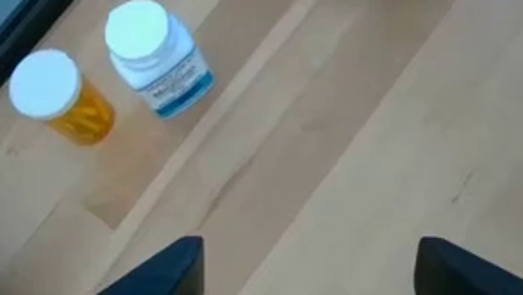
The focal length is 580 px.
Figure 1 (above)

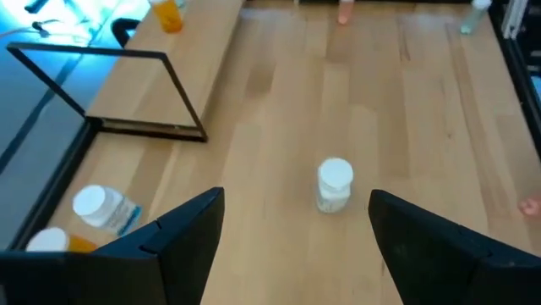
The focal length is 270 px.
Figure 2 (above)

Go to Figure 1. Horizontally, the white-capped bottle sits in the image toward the left.
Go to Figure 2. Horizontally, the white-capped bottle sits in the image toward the left.
